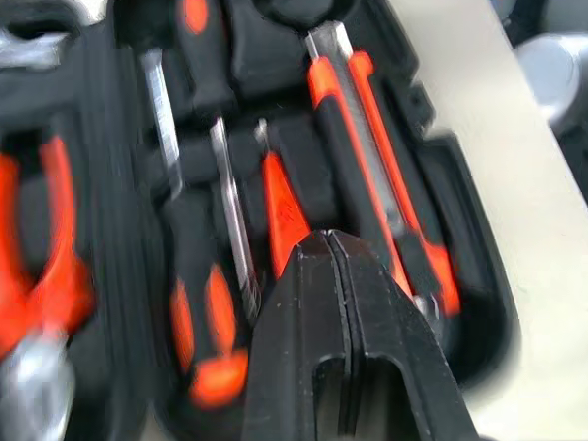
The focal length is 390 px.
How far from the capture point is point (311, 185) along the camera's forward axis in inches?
6.80

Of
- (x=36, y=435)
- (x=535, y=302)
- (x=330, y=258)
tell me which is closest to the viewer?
(x=330, y=258)

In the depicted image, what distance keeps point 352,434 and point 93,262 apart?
5.22 inches

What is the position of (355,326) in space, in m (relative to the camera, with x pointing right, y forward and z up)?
(0.010, 0.062, -0.017)

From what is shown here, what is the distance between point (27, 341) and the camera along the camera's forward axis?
15.2cm

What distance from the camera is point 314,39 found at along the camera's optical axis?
0.192m

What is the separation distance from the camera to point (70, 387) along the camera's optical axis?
0.147m

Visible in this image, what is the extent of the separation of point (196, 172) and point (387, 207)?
85 millimetres

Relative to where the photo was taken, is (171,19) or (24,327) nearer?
(24,327)

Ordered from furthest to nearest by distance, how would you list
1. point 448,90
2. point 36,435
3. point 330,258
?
point 448,90 > point 36,435 > point 330,258

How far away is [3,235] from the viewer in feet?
0.547

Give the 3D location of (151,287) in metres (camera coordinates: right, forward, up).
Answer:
(-0.057, 0.156, -0.027)

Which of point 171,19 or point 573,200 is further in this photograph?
point 171,19

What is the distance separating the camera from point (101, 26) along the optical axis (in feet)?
0.666

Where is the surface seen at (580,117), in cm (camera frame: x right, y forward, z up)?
(25.8, 35.1, 9.3)

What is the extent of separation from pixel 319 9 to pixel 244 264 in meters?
0.148

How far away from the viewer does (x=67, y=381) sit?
0.484 feet

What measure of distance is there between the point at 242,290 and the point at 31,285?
0.089 m

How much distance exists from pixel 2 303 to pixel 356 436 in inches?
6.16

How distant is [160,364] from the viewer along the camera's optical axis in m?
0.147

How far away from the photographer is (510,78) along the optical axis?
0.215 metres
